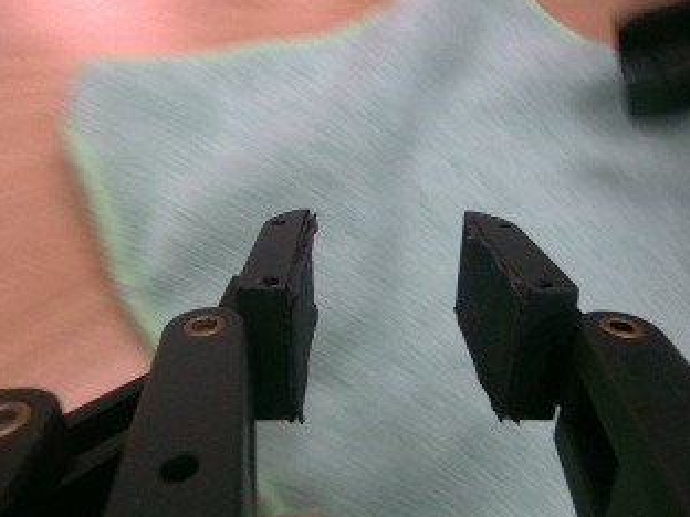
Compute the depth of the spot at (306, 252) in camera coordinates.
It's about 9.3 centimeters away.
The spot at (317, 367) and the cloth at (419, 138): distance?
Close to 10.3 centimeters.
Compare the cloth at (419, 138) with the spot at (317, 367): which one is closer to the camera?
I'd say the spot at (317, 367).
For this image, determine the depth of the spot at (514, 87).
Close to 22.0 centimeters.
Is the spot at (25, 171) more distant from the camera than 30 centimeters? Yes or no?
no
